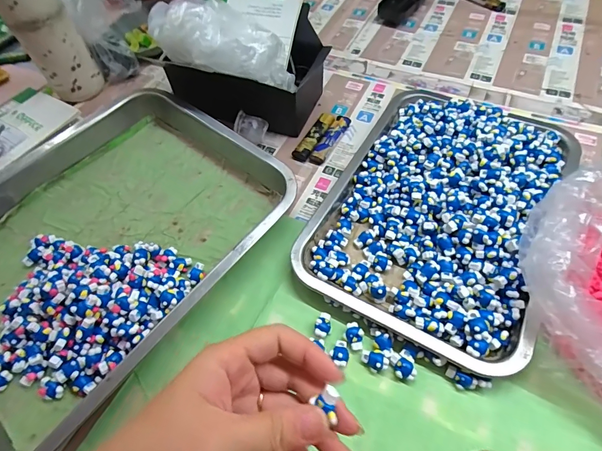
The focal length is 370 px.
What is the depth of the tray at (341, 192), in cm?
37.6
